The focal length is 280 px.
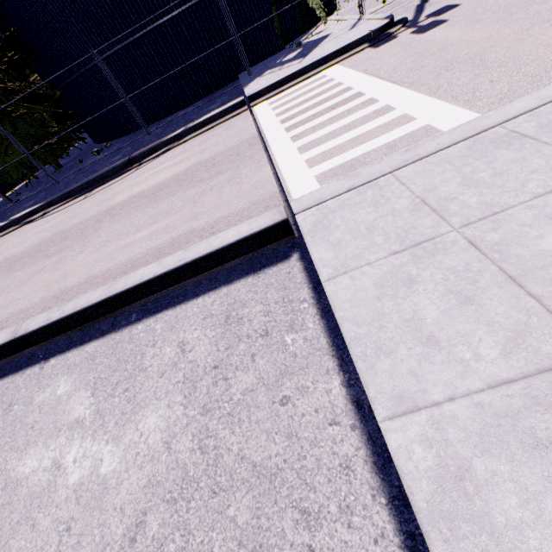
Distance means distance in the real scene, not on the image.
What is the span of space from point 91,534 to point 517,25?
9906mm

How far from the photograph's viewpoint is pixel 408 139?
4.18 m

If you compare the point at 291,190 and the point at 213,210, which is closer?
the point at 291,190

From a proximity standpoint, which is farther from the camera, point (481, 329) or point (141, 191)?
point (141, 191)

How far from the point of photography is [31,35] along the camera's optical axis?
12305mm

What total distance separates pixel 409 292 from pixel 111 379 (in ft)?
11.8

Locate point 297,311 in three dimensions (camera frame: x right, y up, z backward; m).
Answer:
(0.24, -0.40, -3.09)

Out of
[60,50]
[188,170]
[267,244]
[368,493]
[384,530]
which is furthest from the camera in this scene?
[60,50]

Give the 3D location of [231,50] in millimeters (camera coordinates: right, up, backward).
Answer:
(-1984, 10074, -12328)

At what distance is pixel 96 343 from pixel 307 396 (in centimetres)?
342

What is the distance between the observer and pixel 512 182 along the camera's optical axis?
99.5 inches

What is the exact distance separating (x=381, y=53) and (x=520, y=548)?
9.76m

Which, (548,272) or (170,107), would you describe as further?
(170,107)

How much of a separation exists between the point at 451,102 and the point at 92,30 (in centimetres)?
1450

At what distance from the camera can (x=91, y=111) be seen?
47.4 feet

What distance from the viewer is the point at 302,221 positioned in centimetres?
337

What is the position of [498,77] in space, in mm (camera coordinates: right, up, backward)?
(3521, 3151, -4375)

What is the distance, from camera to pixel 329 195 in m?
3.47

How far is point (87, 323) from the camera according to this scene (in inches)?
166

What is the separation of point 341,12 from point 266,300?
59.9ft

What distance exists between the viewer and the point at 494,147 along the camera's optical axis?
2.93 meters

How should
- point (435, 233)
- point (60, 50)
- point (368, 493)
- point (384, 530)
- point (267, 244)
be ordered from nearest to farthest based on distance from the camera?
point (384, 530)
point (368, 493)
point (435, 233)
point (267, 244)
point (60, 50)

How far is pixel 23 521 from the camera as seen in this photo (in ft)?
8.66
